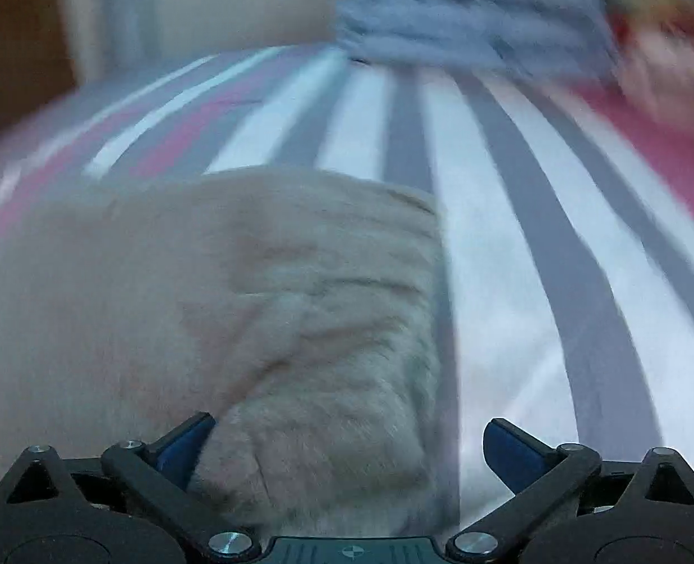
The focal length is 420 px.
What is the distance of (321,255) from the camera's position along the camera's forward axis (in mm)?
175

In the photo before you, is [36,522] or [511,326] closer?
[36,522]

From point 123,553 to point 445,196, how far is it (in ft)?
0.664

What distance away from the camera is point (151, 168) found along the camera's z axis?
26.2cm

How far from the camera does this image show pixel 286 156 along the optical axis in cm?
25.5

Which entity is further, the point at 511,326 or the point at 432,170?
the point at 432,170

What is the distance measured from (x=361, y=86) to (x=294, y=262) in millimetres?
289

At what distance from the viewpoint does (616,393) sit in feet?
0.371

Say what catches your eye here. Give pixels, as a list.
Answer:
- pants [241,326]

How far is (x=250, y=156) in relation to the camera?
25.9cm

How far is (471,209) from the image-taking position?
0.199 meters

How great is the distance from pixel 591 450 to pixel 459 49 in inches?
26.01

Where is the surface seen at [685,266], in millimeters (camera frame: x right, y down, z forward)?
(173, -13, 162)

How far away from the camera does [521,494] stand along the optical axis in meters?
0.065

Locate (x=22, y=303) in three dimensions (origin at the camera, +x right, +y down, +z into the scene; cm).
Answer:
(-16.1, 0.6, 16.1)

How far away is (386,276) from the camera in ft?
0.530

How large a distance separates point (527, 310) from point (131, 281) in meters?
0.160

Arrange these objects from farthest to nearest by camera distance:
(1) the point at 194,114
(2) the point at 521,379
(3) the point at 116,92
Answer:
(3) the point at 116,92, (1) the point at 194,114, (2) the point at 521,379
